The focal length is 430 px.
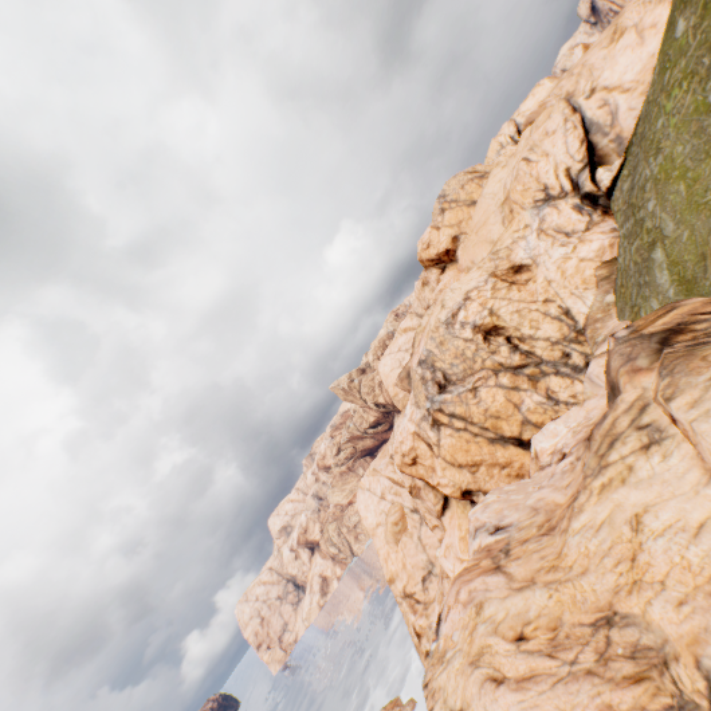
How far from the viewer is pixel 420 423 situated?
132ft

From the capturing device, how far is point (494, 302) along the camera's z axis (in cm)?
3590

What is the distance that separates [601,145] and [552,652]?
119 feet

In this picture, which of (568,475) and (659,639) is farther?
(568,475)

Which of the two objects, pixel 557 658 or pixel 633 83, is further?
pixel 633 83

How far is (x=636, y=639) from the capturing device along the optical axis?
1178cm

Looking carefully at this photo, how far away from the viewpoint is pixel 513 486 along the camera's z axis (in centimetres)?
2566

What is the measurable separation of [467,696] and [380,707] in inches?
2302

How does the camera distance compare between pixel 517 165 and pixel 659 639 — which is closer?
pixel 659 639

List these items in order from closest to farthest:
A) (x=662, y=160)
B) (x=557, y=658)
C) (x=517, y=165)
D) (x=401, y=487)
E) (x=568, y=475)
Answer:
(x=557, y=658), (x=568, y=475), (x=662, y=160), (x=517, y=165), (x=401, y=487)

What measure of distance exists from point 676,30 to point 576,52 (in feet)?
93.9

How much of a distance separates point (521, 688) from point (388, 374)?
55.2 meters

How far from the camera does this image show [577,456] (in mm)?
21521

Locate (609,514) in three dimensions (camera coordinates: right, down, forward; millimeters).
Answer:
(9113, 5647, 15514)

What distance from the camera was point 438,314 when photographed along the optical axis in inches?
1554

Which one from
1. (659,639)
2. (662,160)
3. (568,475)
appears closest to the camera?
(659,639)

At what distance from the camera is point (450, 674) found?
597 inches

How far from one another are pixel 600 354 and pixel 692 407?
12.3m

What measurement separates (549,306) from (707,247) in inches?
623

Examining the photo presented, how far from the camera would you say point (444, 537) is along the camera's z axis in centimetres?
4383

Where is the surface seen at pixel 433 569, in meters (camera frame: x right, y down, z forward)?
(10.65, 28.42, 57.71)

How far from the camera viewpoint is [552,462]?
25.0 metres

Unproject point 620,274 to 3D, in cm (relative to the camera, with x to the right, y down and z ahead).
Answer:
(1632, -500, 2648)
